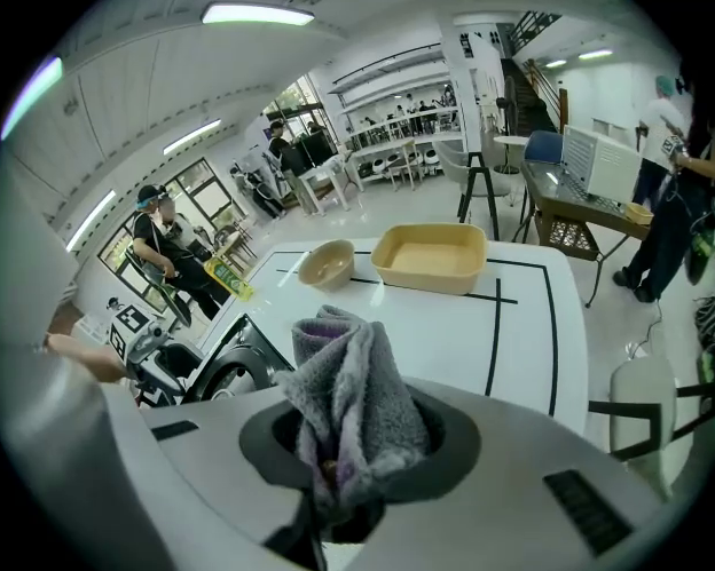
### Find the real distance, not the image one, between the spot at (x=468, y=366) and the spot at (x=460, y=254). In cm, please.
18.3cm.

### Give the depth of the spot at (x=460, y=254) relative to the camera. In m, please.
0.267m.

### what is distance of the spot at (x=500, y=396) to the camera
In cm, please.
13.3cm.

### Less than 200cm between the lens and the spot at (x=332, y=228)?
No.

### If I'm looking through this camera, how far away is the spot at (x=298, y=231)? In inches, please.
118.8in.

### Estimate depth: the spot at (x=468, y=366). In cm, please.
16.8cm.

